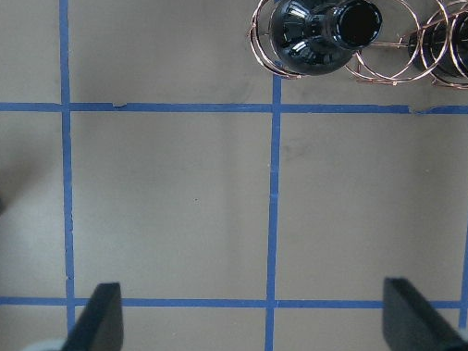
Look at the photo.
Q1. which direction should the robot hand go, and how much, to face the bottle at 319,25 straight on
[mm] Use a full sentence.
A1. To face the bottle at 319,25 head-on, the hand should translate 57 millimeters right and 118 millimeters up.

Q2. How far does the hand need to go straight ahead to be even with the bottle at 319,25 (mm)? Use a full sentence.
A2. In the gripper's forward direction, the gap from the tips to the bottle at 319,25 measures 142 millimeters.

